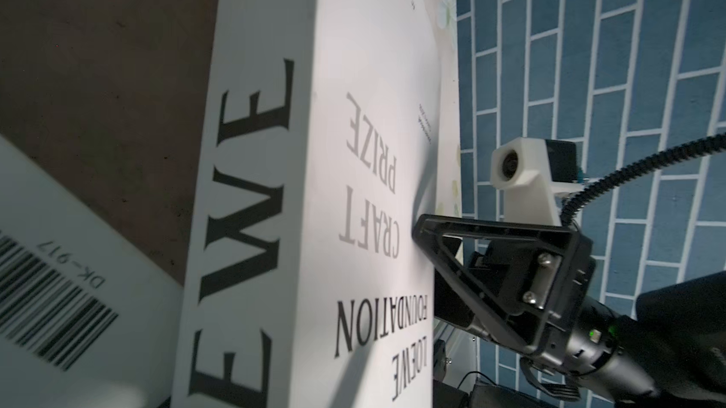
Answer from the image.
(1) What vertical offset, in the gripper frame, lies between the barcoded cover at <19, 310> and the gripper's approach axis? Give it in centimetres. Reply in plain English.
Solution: Go 4 centimetres up.
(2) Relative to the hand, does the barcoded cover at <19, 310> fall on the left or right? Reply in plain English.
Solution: That's left.
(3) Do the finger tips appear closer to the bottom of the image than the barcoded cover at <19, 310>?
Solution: Yes.
